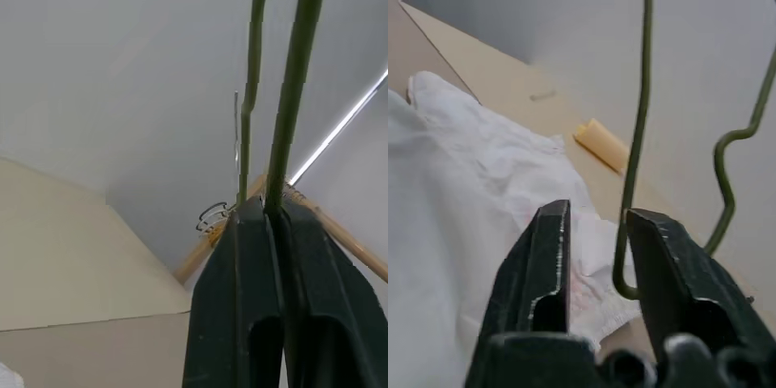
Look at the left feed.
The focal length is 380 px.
Input: Is the surface at [290, 269] farther from the camera than the surface at [121, 316]?
Output: no
Input: Is the surface at [306, 223] farther from the camera than the surface at [97, 199]?
Output: no
Input: Is the surface at [349, 120] farther from the camera than the surface at [151, 161]?
Output: yes
Input: I'm wondering how far the surface at [290, 269] is from the surface at [355, 253]. Answer in inches. Roughly is fine.
Output: 29
Input: Tell me the distance from the viewpoint to the surface at [355, 253]. Answer in inches. Roughly is fine.
Output: 29
